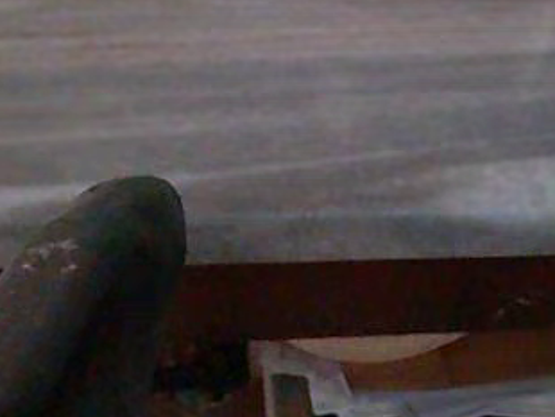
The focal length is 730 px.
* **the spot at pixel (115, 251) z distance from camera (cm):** 8.1
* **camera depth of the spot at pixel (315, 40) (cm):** 22.6
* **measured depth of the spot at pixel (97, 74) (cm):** 20.6
